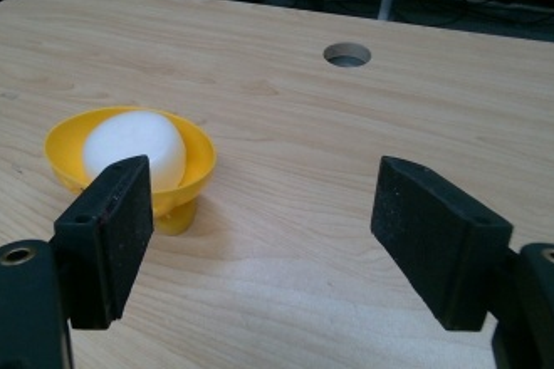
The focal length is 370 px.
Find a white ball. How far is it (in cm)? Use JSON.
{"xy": [138, 133], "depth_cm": 23.4}
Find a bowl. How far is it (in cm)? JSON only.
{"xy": [172, 202], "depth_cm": 22.3}
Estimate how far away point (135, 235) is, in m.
0.09
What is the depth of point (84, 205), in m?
0.07
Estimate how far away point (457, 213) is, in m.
0.07
